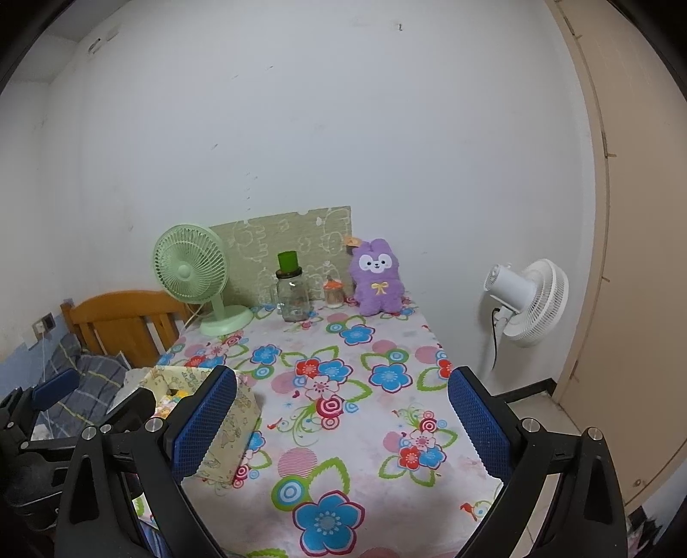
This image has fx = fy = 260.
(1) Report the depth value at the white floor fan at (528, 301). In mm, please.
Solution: 643 mm
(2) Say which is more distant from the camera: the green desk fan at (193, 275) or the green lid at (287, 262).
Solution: the green lid
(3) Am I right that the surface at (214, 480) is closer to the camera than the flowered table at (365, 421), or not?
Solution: yes
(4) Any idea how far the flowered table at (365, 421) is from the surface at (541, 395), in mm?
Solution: 1334 mm
